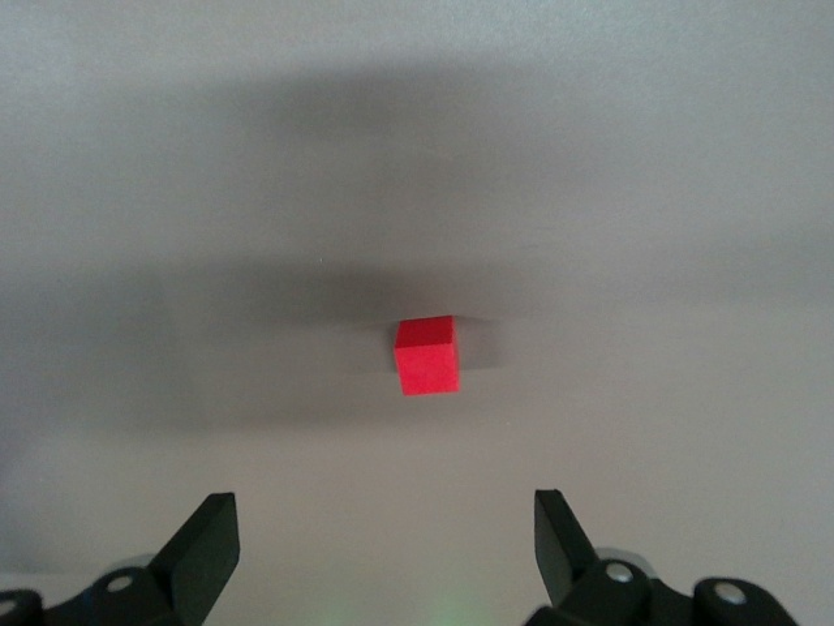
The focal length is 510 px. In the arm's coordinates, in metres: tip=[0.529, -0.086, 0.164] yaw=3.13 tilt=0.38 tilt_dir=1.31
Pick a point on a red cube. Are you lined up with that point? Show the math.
Red cube: at (426, 342)
Where the gripper would land: (425, 282)
Offset right in the image ≈ 0.002 m
Offset up in the image ≈ -0.026 m
Image right, in the arm's axes = (cos(yaw), sin(yaw)) = (cos(3.13), sin(3.13)) = (-1.000, 0.012)
Image up, in the arm's axes = (-sin(yaw), cos(yaw)) = (-0.012, -1.000)
Move = offset right × image right + offset up × image up = 0.002 × (-1.000, 0.012) + (-0.026) × (-0.012, -1.000) = (-0.002, 0.026) m
Goal = tip + move = (0.529, -0.086) + (-0.002, 0.026) = (0.527, -0.060) m
Distance to move = √((-0.002)² + 0.026²) = 0.026 m
Lined up (within 0.02 m)? 0.026 ≥ 0.02, so no
